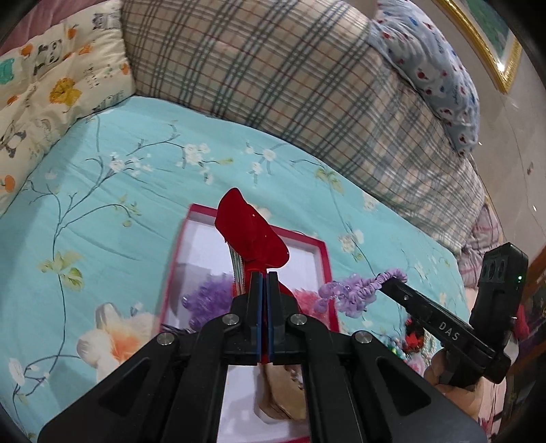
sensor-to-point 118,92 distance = 29.1 centimetres
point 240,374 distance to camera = 18.3 centimetres
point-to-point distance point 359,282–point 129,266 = 24.2 centimetres
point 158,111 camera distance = 32.9 centimetres
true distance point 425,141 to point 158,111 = 63.7 centimetres
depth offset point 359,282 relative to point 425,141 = -22.6 centimetres
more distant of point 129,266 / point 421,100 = point 421,100
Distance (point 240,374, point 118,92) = 51.5 centimetres
